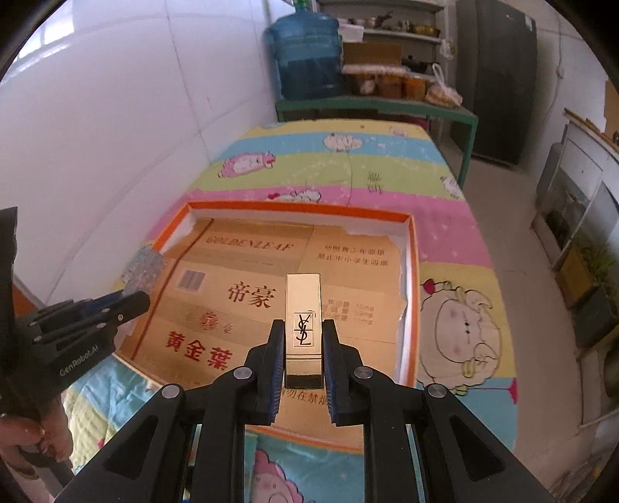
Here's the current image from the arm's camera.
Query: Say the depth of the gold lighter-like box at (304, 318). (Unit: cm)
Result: 11.4 cm
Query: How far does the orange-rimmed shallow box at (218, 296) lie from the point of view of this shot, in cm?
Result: 23.0 cm
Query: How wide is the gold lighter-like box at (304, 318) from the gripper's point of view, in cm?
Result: 1.7 cm
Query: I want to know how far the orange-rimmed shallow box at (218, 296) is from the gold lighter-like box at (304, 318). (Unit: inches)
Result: 5.7 in
